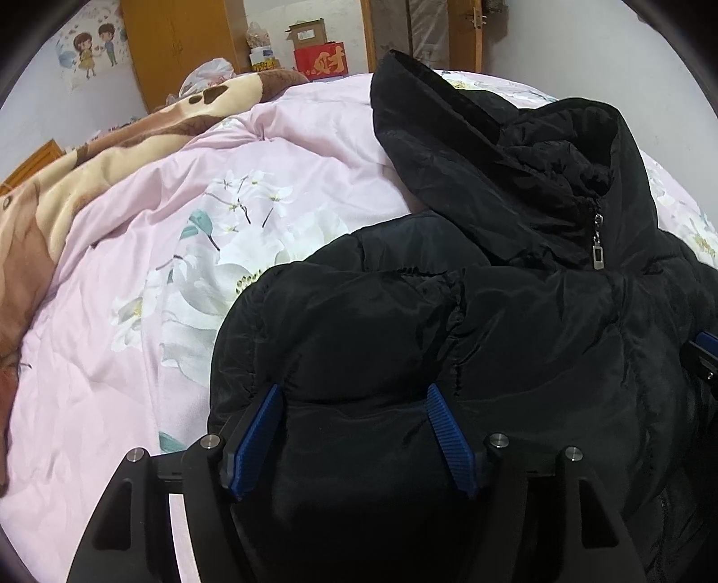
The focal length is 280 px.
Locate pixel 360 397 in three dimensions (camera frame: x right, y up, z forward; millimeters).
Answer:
(2, -33, 107)

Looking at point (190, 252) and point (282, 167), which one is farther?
point (282, 167)

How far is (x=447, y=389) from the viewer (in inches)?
3.91

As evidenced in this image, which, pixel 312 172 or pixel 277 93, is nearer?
pixel 312 172

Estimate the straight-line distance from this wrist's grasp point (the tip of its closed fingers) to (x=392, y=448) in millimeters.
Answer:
42

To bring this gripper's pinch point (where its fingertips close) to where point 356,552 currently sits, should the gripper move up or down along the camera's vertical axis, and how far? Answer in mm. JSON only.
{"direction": "down", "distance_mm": 46}

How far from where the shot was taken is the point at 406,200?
220 mm

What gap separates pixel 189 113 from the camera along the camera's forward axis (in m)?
0.46

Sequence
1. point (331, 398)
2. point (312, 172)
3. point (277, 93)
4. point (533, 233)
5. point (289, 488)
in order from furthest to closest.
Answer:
point (277, 93)
point (312, 172)
point (533, 233)
point (331, 398)
point (289, 488)

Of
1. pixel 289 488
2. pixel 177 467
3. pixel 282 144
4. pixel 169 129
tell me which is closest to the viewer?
pixel 177 467

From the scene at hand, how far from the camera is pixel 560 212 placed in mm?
141

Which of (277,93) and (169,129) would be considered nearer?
(169,129)

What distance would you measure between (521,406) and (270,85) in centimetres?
87.3

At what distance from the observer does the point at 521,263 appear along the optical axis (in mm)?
140

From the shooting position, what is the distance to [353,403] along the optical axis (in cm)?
10.8

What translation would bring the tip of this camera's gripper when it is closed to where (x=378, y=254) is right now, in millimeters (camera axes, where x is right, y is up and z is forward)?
(12, 67, 18)

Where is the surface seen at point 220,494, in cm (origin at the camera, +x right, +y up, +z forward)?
(-3.4, -4.5, 5.2)

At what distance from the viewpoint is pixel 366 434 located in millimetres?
100

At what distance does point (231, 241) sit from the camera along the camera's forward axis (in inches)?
8.21

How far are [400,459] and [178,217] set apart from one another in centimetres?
34.0

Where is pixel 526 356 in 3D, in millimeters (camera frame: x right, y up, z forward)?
(71, -18, 99)

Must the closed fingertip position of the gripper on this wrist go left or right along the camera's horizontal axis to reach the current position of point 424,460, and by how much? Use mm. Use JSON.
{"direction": "right", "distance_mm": 25}

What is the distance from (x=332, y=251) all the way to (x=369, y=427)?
94 millimetres

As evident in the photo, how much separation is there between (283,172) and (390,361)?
0.885ft

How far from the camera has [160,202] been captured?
0.978 ft

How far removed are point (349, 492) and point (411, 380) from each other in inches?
1.97

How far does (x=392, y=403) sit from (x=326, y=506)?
4.9 centimetres
